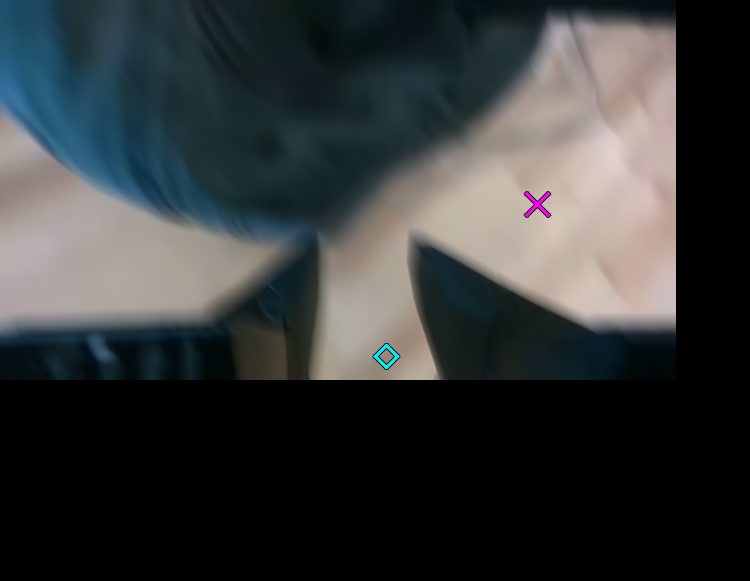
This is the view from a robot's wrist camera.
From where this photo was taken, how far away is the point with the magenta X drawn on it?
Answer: 0.300m
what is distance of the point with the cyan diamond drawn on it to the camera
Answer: 0.225m
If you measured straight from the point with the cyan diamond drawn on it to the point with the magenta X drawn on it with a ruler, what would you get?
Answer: 0.189m
